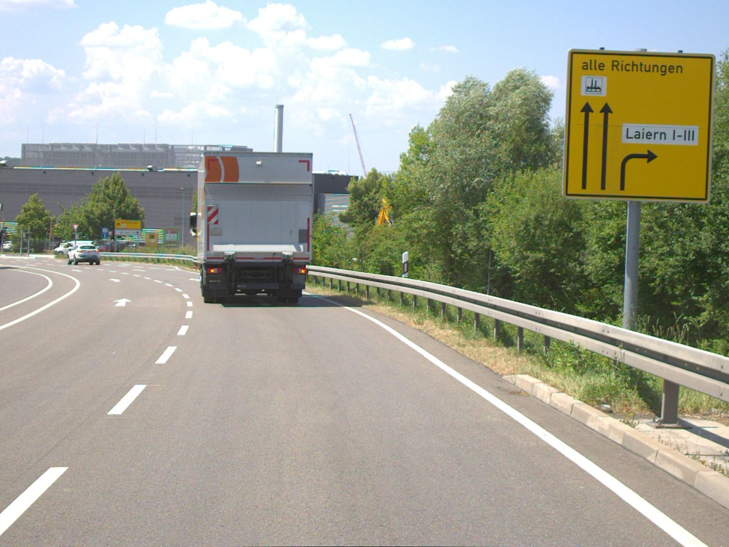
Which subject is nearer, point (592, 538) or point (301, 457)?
point (592, 538)

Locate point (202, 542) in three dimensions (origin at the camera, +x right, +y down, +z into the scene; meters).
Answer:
(-0.84, 1.38, 8.06)

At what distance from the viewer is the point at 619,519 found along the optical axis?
871cm

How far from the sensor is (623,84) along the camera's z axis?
69.1 ft

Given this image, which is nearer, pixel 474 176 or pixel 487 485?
pixel 487 485

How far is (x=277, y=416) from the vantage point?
13.6m

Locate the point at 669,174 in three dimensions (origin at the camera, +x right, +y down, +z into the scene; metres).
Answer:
(4.12, -1.32, 21.13)

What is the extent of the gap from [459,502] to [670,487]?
1.47 meters

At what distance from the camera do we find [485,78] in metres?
71.1

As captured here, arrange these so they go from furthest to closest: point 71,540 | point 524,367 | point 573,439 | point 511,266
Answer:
point 511,266, point 524,367, point 573,439, point 71,540

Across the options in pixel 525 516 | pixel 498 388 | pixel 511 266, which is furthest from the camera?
pixel 511 266

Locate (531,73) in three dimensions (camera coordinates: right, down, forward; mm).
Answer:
(7552, -9001, 70617)

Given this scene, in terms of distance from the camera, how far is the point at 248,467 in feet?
34.8

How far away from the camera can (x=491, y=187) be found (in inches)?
2687

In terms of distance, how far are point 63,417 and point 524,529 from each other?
6202 mm

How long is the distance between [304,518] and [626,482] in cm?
238

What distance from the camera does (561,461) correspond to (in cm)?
1092

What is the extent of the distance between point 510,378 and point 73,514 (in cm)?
973

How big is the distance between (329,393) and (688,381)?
4608mm

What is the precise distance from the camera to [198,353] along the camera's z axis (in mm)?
21207

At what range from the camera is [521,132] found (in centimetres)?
6896

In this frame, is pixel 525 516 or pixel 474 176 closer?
pixel 525 516

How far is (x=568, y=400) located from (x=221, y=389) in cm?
381
